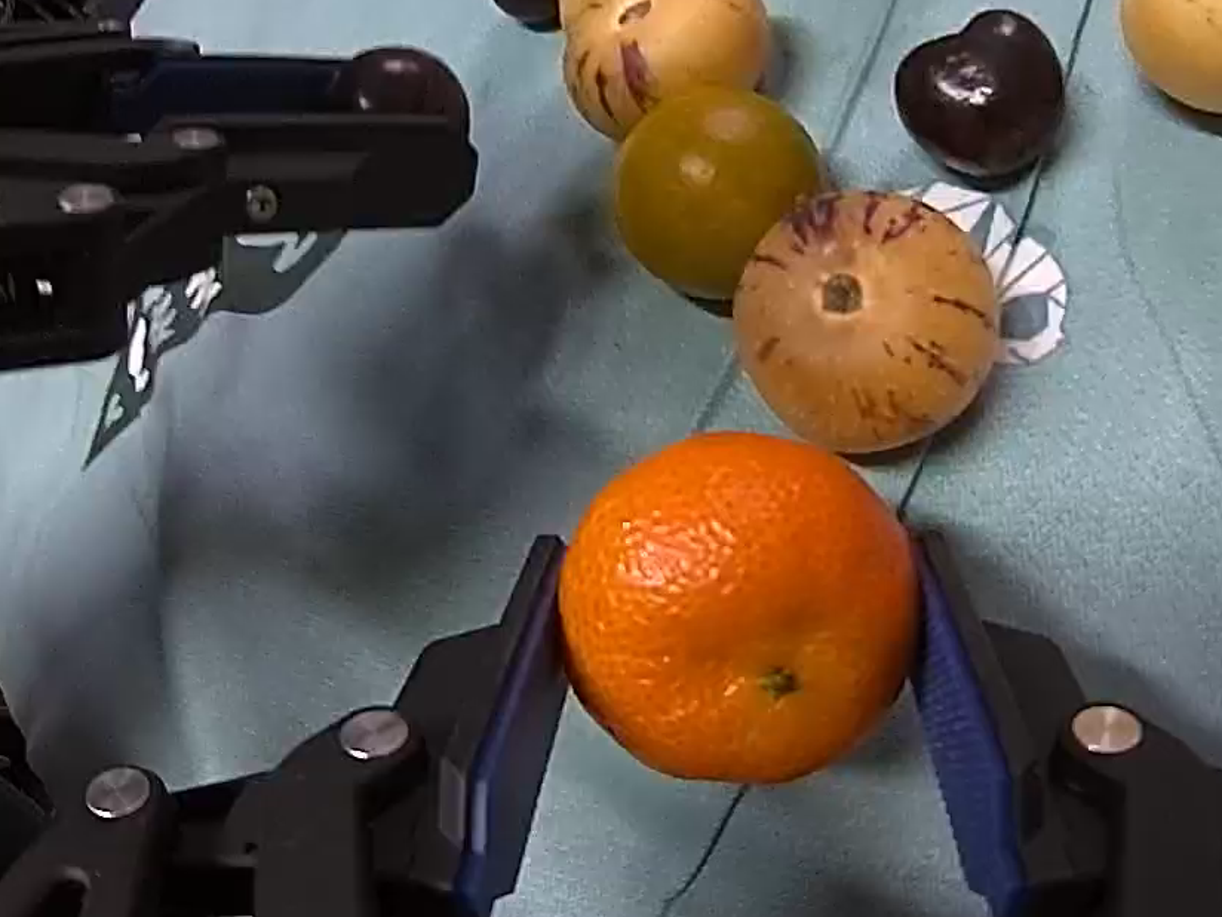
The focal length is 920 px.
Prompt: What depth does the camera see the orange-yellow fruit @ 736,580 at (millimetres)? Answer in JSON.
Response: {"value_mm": 95}

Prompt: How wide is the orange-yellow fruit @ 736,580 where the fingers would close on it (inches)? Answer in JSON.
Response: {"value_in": 1.7}

